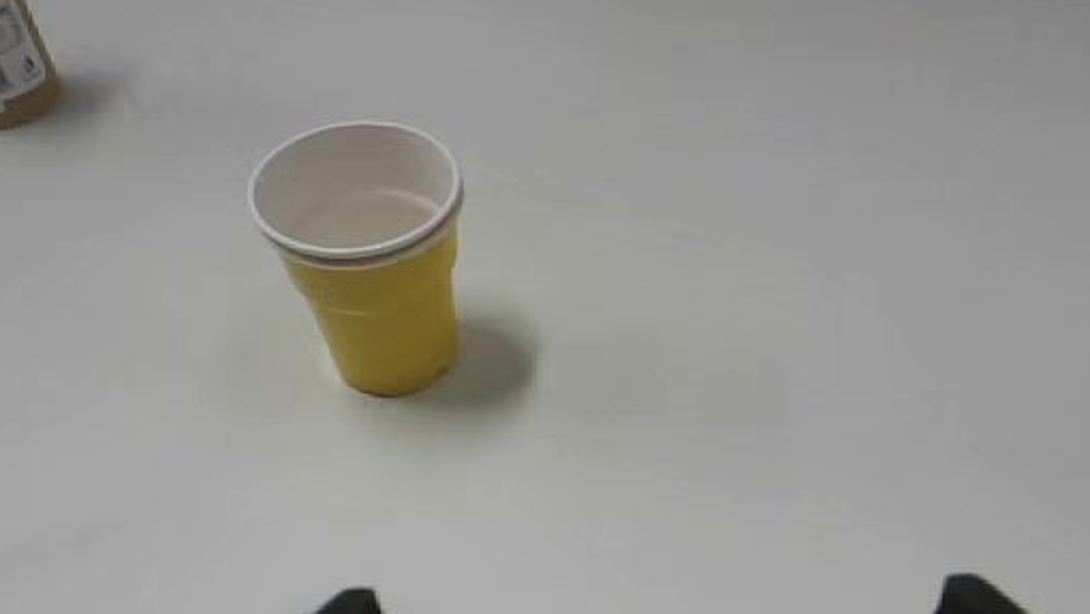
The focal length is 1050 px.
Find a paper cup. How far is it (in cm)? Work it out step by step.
Pixel: (355, 202)
Opposite edges: (320, 129), (450, 362)
Size in the image = √((450 − 320)² + (362 − 129)²) = 267 px
Real size ≈ 9.7 cm
Distance = focal length × real size / size in the image = 1050 × 9.7 / 267 = 38.1 cm
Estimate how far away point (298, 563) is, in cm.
36.7
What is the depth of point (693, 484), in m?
0.393
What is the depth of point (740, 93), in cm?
55.0
